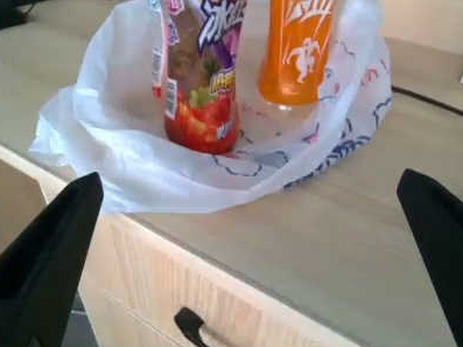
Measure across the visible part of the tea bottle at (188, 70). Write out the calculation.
True size: about 5.6 cm
Edges: (163, 69), (235, 72)
Size in pixels = sqrt((235 - 163)^2 + (72 - 69)^2) = 72 px
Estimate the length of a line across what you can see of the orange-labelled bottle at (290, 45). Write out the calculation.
True size: about 5.8 cm
Edges: (267, 42), (328, 50)
Size in pixels = sqrt((328 - 267)^2 + (50 - 42)^2) = 62 px
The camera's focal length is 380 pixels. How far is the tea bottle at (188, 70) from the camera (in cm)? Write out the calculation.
Distance from the camera = focal length * true size / size in pixels = 380 * 5.6 / 72 = 29.6 cm
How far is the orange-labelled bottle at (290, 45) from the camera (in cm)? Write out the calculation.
Distance from the camera = focal length * true size / size in pixels = 380 * 5.8 / 62 = 35.5 cm
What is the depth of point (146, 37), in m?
0.374
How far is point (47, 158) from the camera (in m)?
0.304
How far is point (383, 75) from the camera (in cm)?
37.0
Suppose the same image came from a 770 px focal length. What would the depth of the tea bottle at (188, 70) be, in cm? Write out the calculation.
Distance from the camera = focal length * true size / size in pixels = 770 * 5.6 / 72 = 59.9 cm
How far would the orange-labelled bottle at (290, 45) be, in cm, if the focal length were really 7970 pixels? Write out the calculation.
Distance from the camera = focal length * true size / size in pixels = 7970 * 5.8 / 62 = 745.6 cm
